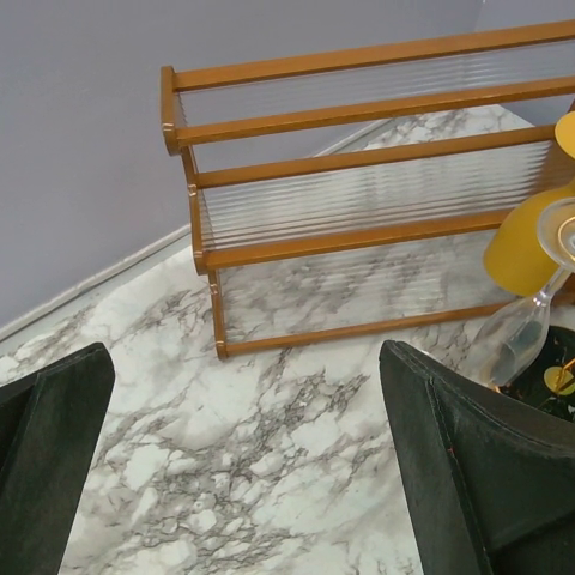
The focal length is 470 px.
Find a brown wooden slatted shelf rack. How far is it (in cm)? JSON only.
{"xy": [333, 221], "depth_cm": 55.2}
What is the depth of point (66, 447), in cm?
11.4
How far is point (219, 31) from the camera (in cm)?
56.6
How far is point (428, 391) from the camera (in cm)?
10.8
